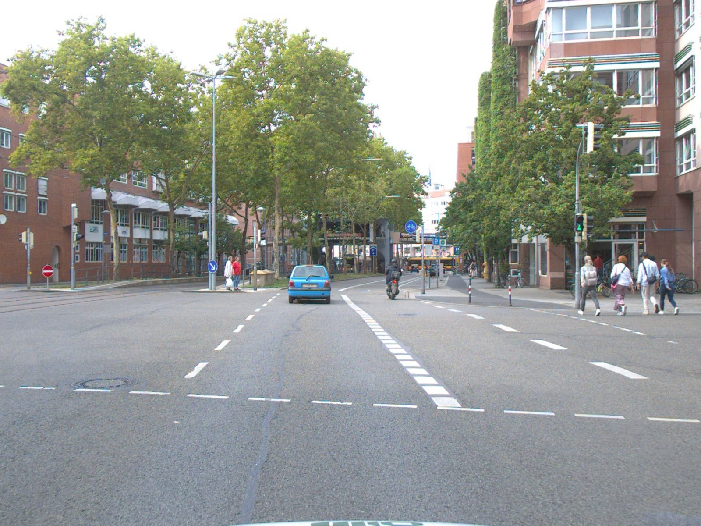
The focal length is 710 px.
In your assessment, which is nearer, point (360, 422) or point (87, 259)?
point (360, 422)

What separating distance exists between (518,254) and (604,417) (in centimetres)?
4220

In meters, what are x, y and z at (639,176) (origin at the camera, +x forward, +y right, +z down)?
(38.44, 15.54, -4.41)

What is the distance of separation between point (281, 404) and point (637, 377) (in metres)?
5.01

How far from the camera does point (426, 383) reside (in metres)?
8.78

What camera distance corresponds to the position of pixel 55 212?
66409mm

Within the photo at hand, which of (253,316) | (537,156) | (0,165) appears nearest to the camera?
(253,316)

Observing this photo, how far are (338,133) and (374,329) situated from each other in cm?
3601

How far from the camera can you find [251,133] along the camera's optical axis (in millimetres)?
45319

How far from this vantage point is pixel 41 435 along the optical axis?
6066mm

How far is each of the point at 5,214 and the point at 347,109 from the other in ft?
106

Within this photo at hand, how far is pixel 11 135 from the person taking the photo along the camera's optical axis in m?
59.7

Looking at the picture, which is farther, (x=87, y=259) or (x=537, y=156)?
(x=87, y=259)

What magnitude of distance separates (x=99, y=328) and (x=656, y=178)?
106 feet

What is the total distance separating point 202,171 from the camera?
6518 centimetres

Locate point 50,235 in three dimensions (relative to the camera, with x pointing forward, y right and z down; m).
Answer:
(65.48, -28.10, -2.48)

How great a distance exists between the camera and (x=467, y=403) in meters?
7.62

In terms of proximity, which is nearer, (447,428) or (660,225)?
(447,428)

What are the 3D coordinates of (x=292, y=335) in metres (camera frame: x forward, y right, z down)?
(14.29, -1.18, 1.39)

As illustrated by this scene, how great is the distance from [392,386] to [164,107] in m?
41.0

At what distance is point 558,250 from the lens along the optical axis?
3984 centimetres

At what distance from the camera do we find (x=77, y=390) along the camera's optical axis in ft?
26.5

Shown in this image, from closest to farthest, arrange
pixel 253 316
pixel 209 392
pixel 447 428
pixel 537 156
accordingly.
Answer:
pixel 447 428, pixel 209 392, pixel 253 316, pixel 537 156
